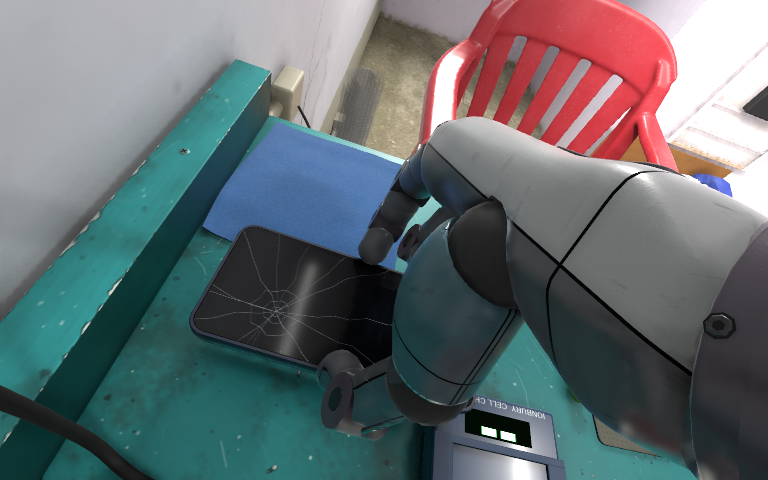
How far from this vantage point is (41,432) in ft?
0.53

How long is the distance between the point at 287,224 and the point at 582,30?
32.13 inches

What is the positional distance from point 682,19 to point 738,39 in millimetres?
194

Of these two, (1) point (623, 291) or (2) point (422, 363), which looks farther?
(2) point (422, 363)

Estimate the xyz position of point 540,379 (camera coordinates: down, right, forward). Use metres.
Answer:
(0.104, 0.117, 0.278)

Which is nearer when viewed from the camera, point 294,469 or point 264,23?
point 294,469

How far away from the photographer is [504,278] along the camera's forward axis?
0.302ft

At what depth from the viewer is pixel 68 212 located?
0.19m

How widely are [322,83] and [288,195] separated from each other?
2.267ft

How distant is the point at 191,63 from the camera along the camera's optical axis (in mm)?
271

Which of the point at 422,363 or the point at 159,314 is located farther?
the point at 159,314

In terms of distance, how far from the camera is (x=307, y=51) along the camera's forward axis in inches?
25.13

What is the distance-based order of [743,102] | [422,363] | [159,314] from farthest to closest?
[743,102]
[159,314]
[422,363]

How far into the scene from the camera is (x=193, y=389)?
21.0 cm

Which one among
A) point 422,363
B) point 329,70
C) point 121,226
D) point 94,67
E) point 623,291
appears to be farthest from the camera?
point 329,70

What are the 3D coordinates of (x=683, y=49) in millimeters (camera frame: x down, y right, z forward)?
(-655, 1030, 1277)

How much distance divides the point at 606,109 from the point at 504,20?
320 mm

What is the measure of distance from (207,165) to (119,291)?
10.2 cm

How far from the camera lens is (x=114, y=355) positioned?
206mm

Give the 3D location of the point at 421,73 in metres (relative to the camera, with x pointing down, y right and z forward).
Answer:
(-0.911, 0.205, 2.032)

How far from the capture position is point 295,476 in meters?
0.20

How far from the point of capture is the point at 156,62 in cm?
22.9

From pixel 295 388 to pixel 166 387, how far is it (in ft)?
0.23
